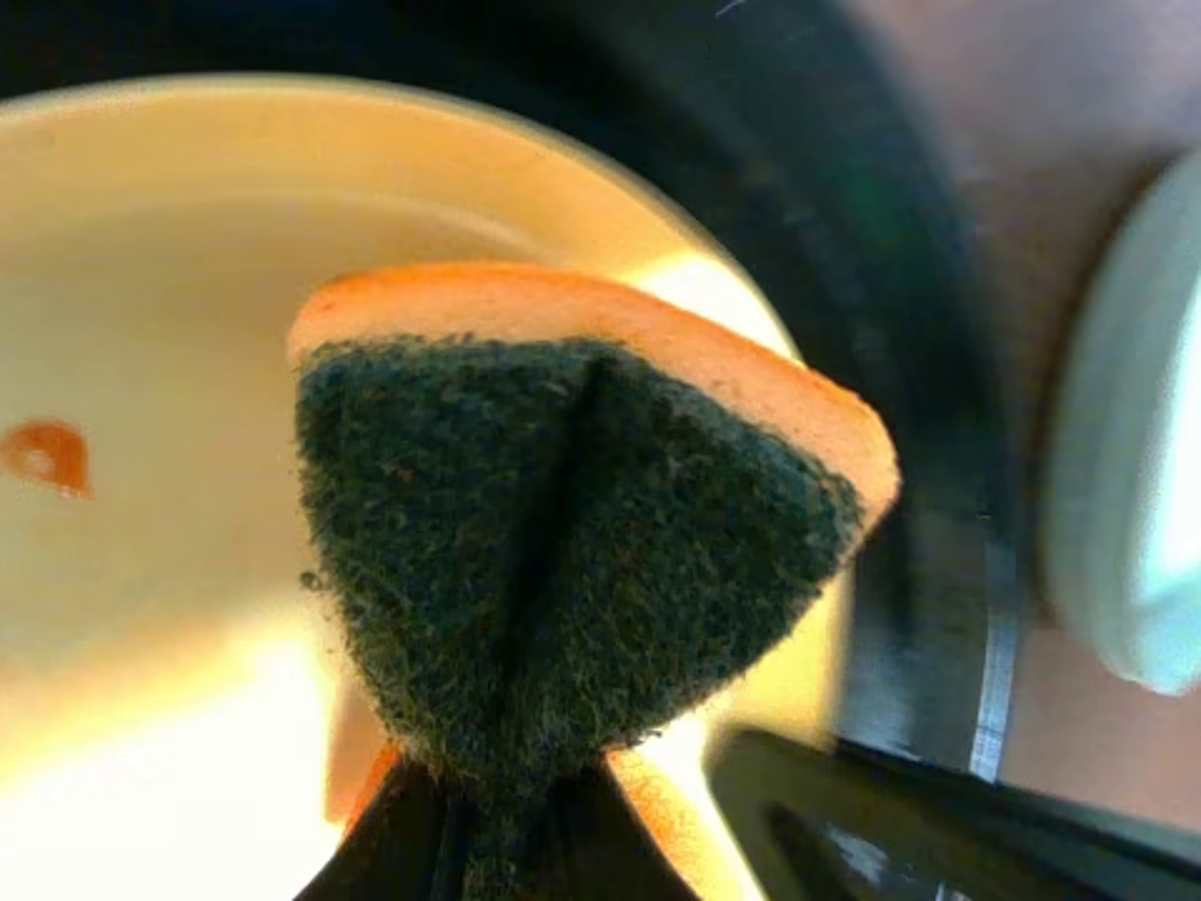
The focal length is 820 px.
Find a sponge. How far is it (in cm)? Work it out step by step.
Location: (599, 486)
Edge pixels: (318, 294), (707, 694)
Apparent size = sqrt((707 - 318)^2 + (694 - 294)^2) = 558 px
Physical size: about 4.9 cm
Depth = focal length * physical size / apparent size = 820 * 4.9 / 558 = 7.2 cm
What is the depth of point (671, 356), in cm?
6.9
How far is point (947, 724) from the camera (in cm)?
21.4
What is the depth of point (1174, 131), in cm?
25.0
